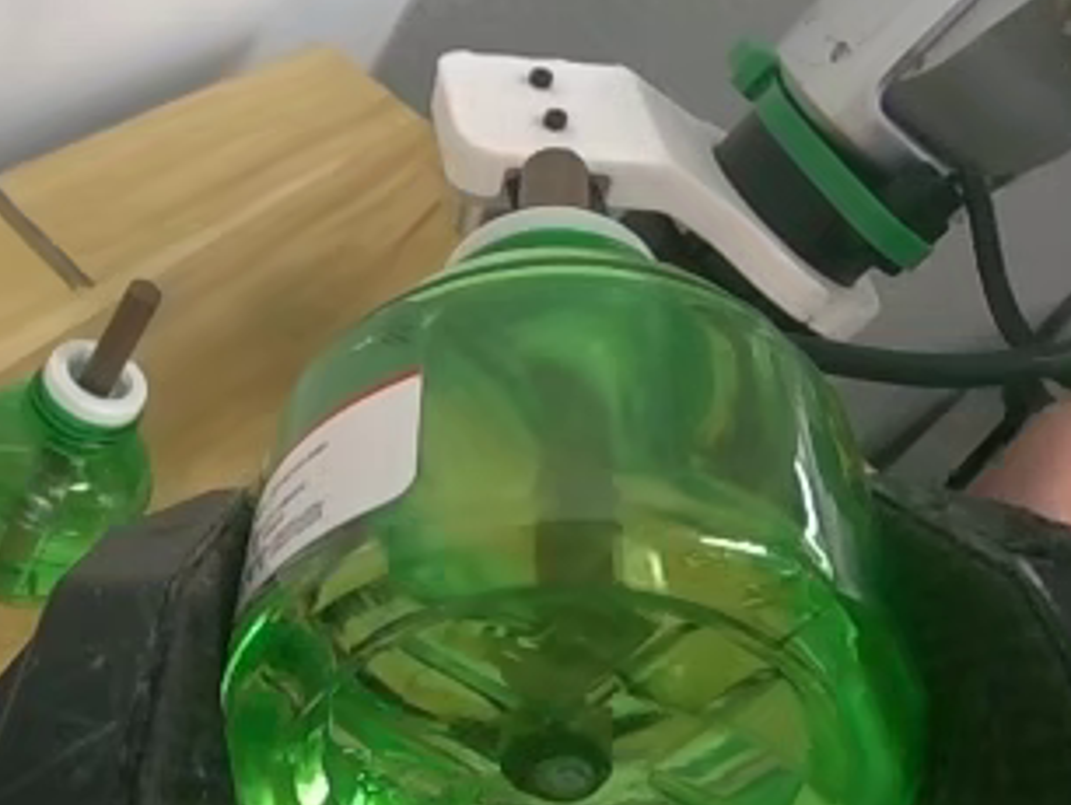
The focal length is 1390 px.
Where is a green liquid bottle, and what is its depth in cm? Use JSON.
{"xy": [572, 694], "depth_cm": 8.2}
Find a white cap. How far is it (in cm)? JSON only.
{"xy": [113, 411], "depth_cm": 28.5}
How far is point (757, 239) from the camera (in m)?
0.308
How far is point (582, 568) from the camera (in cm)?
7.6
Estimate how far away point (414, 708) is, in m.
0.084
